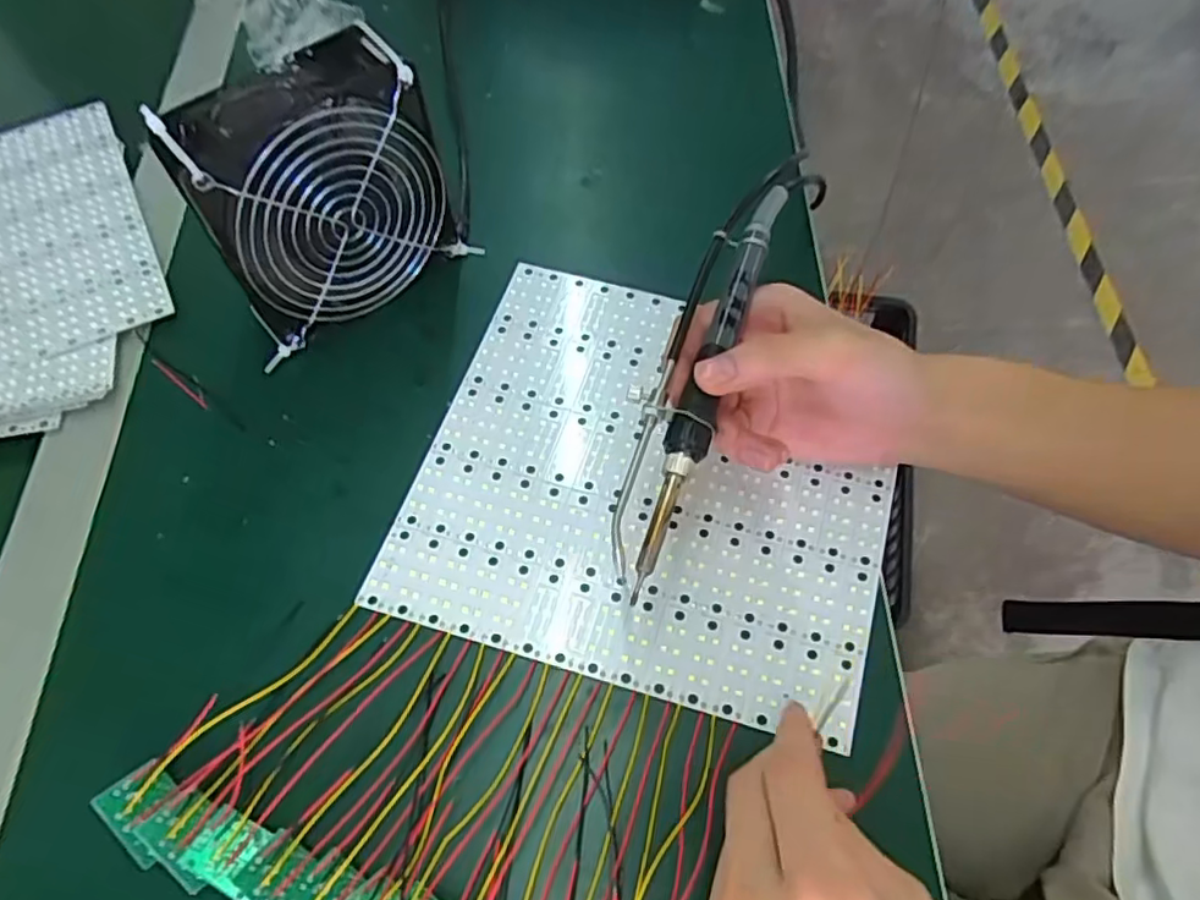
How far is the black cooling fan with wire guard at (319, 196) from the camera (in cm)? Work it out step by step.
Opposite edges: (262, 72), (384, 308)
Real span: about 13.6 cm
Span in pixels = sqrt((384 - 262)^2 + (308 - 72)^2) = 266 px
Focal length: about 720 px
Distance = focal length * real span / span in pixels = 720 * 13.6 / 266 = 36.8 cm
